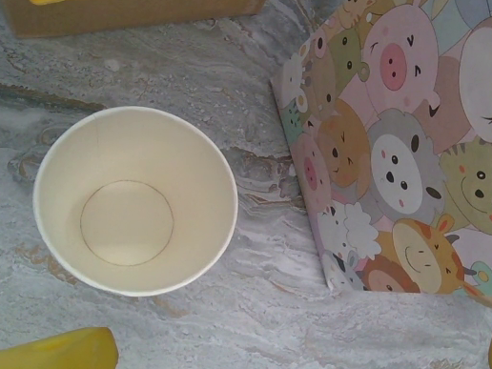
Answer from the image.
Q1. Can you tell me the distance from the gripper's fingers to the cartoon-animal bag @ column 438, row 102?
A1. 15.7 centimetres in a straight line.

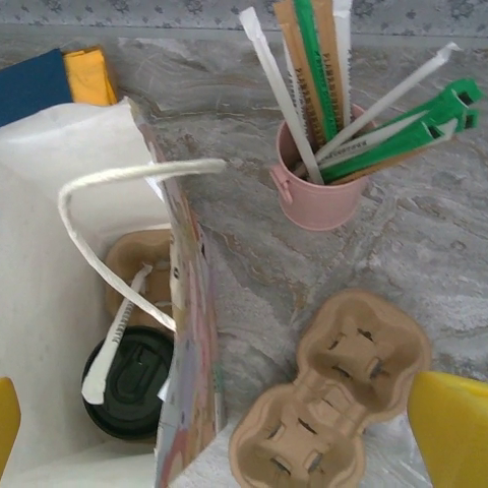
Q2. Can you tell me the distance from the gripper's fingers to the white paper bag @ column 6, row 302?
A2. 24.2 centimetres in a straight line.

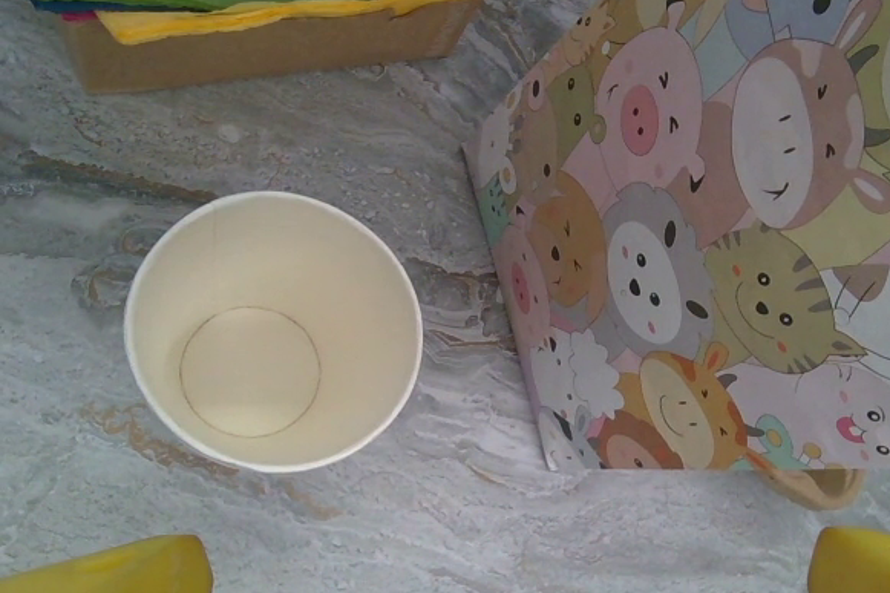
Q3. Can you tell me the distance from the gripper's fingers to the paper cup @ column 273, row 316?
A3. 22.5 centimetres in a straight line.

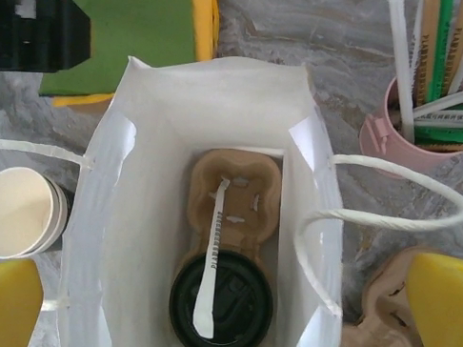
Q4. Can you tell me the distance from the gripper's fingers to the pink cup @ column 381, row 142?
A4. 32.3 centimetres in a straight line.

